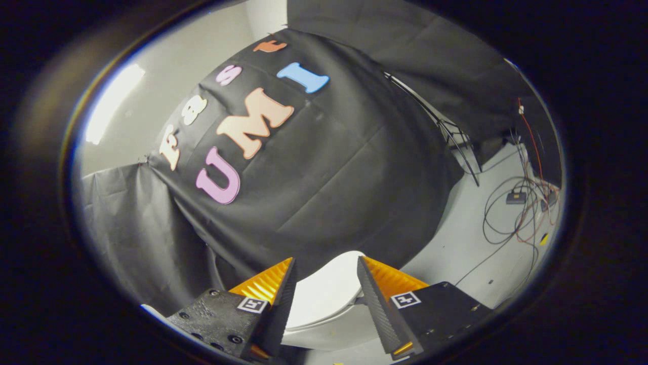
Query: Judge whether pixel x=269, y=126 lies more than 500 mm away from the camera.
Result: Yes
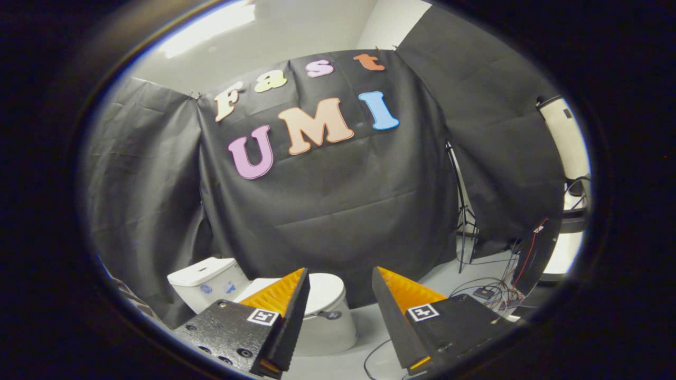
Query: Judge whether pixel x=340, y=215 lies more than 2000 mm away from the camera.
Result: No
